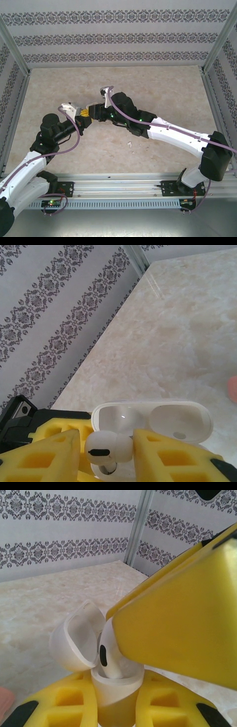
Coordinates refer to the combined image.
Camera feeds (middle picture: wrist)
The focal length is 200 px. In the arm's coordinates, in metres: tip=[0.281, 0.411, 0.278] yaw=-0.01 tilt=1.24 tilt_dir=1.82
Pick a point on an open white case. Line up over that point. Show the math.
Open white case: pixel (152, 420)
Going straight down, the gripper lands at: (106, 439)
Offset right in the picture ≈ 0.020 m
Offset up in the picture ≈ 0.008 m
Picture right, in the arm's axes = (cos(yaw), sin(yaw)) = (cos(-0.01), sin(-0.01)) = (1.000, -0.010)
Picture up, in the arm's axes = (-sin(yaw), cos(yaw)) = (0.010, 1.000)
Move = offset right × picture right + offset up × picture up = 0.020 × (1.000, -0.010) + 0.008 × (0.010, 1.000) = (0.020, 0.008) m
New position = tip + move = (0.281, 0.411) + (0.020, 0.008) = (0.301, 0.419) m
Distance to move = √(0.020² + 0.008²) = 0.022 m
Already lined up (within 0.02 m)? 0.022 ≥ 0.02, so no
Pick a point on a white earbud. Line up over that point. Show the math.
White earbud: pixel (111, 448)
Going straight down, the gripper lands at: (106, 439)
Offset right in the picture ≈ 0.006 m
Offset up in the picture ≈ -0.008 m
Picture right, in the arm's axes = (cos(yaw), sin(yaw)) = (cos(-0.01), sin(-0.01)) = (1.000, -0.010)
Picture up, in the arm's axes = (-sin(yaw), cos(yaw)) = (0.010, 1.000)
Move = offset right × picture right + offset up × picture up = 0.006 × (1.000, -0.010) + (-0.008) × (0.010, 1.000) = (0.006, -0.008) m
New position = tip + move = (0.281, 0.411) + (0.006, -0.008) = (0.287, 0.403) m
Distance to move = √(0.006² + (-0.008)²) = 0.010 m
Already lined up (within 0.02 m)? 0.010 < 0.02, so yes
